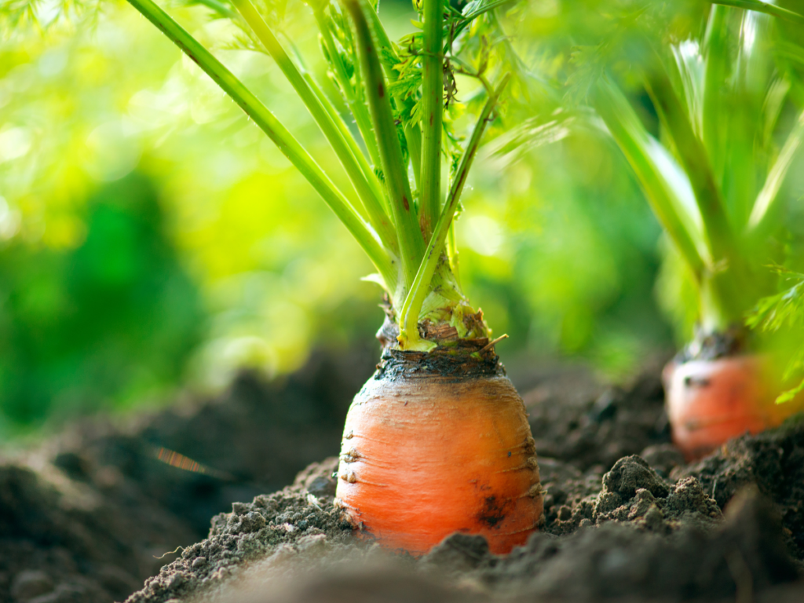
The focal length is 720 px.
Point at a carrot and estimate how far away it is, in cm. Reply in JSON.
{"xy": [439, 456], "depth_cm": 14.3}
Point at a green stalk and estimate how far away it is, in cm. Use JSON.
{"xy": [440, 235], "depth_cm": 14.2}
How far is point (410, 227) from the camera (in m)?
0.147
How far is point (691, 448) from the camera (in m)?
0.201
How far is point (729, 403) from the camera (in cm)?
19.3
